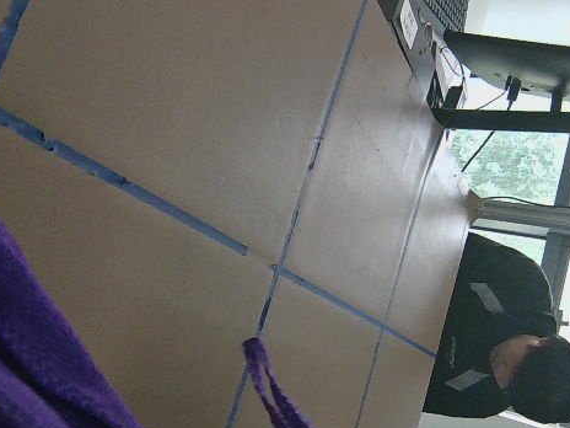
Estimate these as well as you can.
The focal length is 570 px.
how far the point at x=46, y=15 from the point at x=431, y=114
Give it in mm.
Roughly 802 millimeters in a straight line.

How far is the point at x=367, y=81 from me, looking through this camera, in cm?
Roughly 82.2 centimeters.

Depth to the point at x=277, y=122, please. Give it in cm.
I'd say 64.2 centimeters.

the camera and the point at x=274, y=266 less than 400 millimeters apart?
No

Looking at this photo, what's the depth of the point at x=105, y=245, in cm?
46.0 centimeters from the camera.

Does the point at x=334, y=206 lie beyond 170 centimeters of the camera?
No

